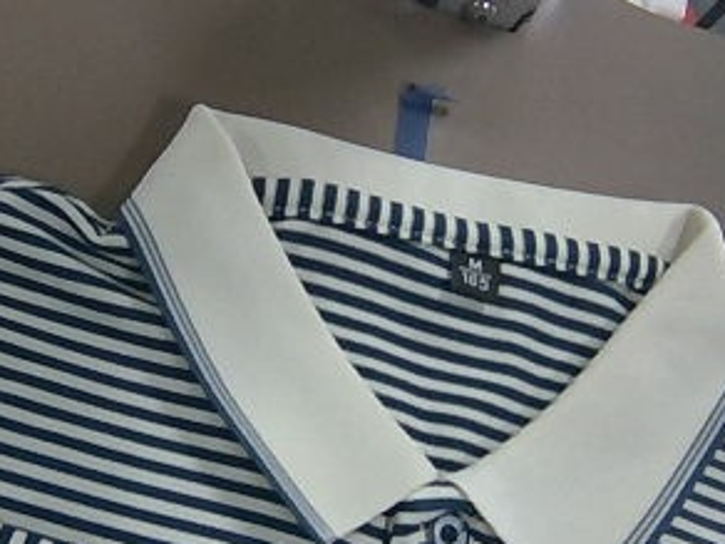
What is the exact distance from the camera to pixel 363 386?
303mm

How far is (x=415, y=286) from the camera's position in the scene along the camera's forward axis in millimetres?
322

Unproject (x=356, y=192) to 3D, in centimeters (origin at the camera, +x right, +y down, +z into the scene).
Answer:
(-0.2, -2.2, 32.2)

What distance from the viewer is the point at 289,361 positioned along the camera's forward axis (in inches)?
11.61

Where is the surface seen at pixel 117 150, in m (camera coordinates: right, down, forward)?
(-0.066, -0.033, 0.309)

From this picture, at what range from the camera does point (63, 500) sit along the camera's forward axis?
10.39 inches

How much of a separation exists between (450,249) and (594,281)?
45 millimetres

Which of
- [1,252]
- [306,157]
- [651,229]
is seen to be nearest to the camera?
[1,252]

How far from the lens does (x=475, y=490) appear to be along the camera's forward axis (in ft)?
0.987

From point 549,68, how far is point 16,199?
0.589 feet

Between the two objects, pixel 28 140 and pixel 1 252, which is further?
pixel 28 140

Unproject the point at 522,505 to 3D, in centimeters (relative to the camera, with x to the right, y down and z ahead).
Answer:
(4.1, 6.0, 30.3)

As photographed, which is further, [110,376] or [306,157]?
[306,157]

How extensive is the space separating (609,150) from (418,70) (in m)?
0.066

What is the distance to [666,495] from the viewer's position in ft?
1.041

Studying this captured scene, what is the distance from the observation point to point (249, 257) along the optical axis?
0.300m

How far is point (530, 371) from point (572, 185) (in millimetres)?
66

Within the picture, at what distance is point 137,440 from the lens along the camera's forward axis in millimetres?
278

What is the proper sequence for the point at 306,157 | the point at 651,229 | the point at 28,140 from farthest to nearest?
the point at 651,229, the point at 306,157, the point at 28,140

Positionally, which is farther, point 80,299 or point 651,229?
point 651,229

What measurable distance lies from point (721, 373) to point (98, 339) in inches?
6.93

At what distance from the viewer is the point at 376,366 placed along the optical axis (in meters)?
0.313
